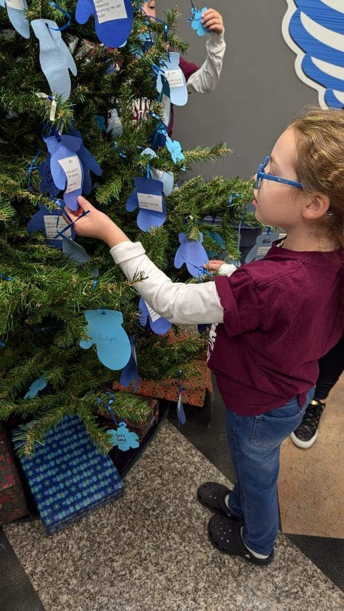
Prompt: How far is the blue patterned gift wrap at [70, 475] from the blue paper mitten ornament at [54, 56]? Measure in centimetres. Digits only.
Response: 121.9

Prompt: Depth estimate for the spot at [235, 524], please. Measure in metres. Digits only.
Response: 1.478

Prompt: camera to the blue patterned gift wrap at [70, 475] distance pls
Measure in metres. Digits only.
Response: 1.502

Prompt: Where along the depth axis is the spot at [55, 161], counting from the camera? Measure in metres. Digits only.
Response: 0.868

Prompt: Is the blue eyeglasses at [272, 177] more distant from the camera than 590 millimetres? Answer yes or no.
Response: Yes.

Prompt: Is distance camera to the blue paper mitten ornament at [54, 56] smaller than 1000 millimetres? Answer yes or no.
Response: Yes.

